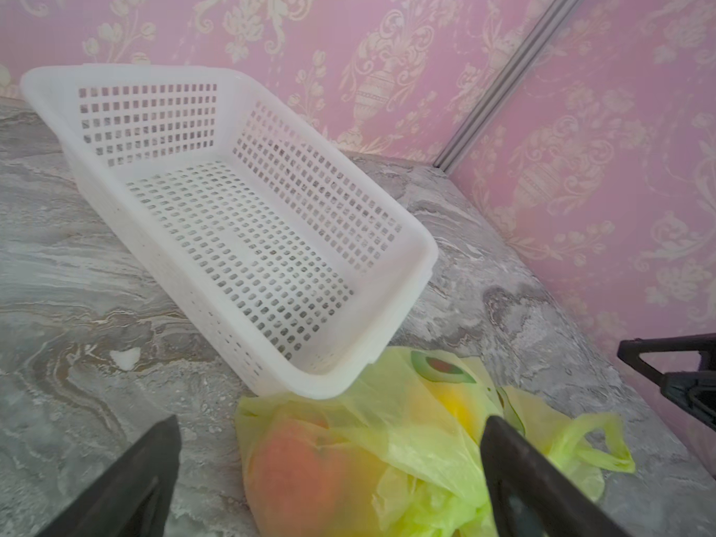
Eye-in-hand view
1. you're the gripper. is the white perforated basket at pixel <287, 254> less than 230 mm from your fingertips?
no
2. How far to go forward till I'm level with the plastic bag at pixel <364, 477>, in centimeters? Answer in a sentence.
Looking down the gripper's axis, the fingertips are behind the plastic bag at pixel <364, 477> by 5.9 cm.
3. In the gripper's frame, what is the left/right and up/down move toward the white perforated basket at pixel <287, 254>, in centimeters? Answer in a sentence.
The sideways and vertical offset from the gripper's axis to the white perforated basket at pixel <287, 254> is 4.9 cm left and 13.0 cm down.
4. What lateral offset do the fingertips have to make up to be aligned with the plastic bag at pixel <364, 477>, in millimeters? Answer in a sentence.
In the left-right direction, the plastic bag at pixel <364, 477> is displaced from the claw by 20 mm right.
